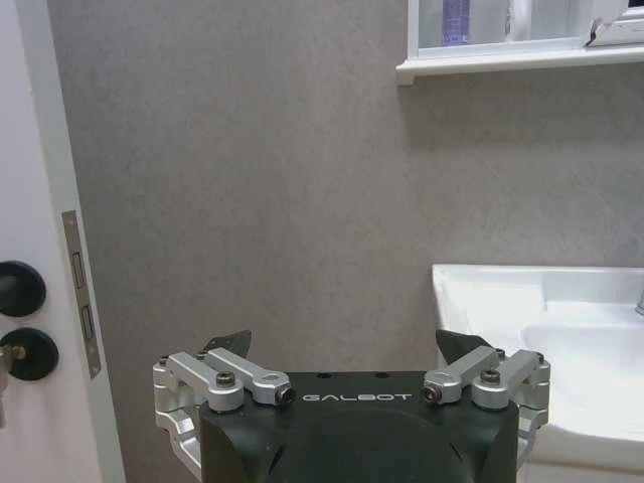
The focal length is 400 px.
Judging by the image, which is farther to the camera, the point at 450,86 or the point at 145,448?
the point at 145,448

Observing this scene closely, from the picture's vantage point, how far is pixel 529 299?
0.792 ft

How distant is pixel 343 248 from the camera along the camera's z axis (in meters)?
0.264

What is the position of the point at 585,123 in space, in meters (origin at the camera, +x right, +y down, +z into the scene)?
(0.152, -0.072, 0.228)

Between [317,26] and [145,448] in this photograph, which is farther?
[145,448]

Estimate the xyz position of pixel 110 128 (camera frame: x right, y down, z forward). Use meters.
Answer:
(-0.148, -0.082, 0.271)

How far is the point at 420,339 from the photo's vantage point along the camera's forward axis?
27.1 centimetres

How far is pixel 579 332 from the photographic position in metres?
0.224

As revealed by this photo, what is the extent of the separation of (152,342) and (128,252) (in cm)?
7.4

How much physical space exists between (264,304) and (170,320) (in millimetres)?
74

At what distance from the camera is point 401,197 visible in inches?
9.94

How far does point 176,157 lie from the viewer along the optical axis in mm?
268

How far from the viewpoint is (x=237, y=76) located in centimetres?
25.1

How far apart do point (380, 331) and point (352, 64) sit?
17.4cm

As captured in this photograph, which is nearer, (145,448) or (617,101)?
(617,101)

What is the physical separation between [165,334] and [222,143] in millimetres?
151

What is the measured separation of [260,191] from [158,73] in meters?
0.102

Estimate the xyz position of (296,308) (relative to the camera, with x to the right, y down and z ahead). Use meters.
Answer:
(-0.020, 0.044, 0.279)

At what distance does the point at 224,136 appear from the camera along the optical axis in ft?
0.855

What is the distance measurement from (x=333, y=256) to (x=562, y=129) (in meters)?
0.158

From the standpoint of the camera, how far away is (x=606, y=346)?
223mm
